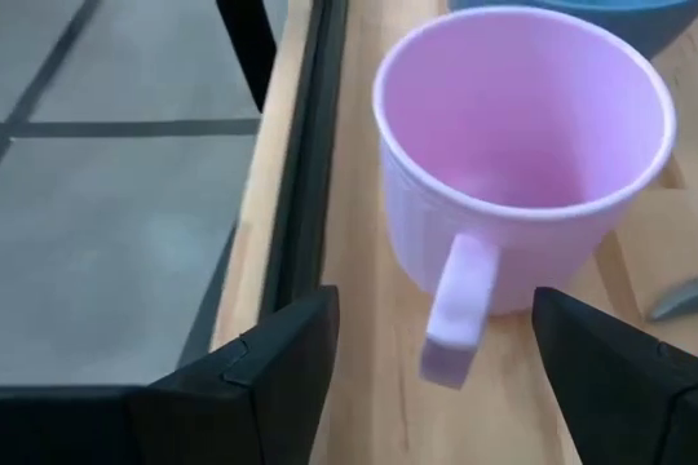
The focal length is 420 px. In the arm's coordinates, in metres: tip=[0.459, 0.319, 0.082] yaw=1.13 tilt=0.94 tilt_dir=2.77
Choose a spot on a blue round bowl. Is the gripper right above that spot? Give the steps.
Blue round bowl: at (648, 21)
Going straight down, the gripper lands at: (443, 308)
Gap right in the picture ≈ 0.097 m
Gap up in the picture ≈ 0.133 m
Picture right, in the arm's axes = (cos(yaw), sin(yaw)) = (cos(1.13), sin(1.13)) = (0.427, 0.904)
Picture up, in the arm's axes = (-sin(yaw), cos(yaw)) = (-0.904, 0.427)
Move = gap right · picture right + gap up · picture up = 0.097 · (0.427, 0.904) + 0.133 · (-0.904, 0.427) = (-0.079, 0.144) m
New position = tip + move = (0.459, 0.319) + (-0.079, 0.144) = (0.380, 0.463) m
Length of the move = √((-0.079)² + 0.144²) = 0.164 m
Lined up (within 0.02 m)? 0.164 ≥ 0.02, so no
